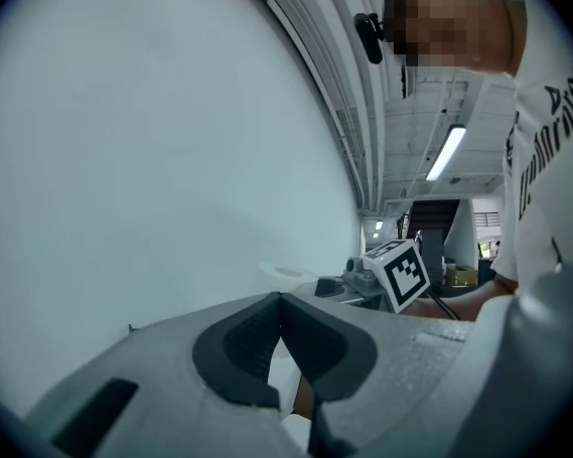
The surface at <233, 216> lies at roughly 14.6 inches from the camera.
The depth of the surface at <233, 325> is 2.6 inches.
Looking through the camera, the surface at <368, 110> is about 48.0 inches away.
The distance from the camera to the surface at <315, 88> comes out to 38.1 inches.
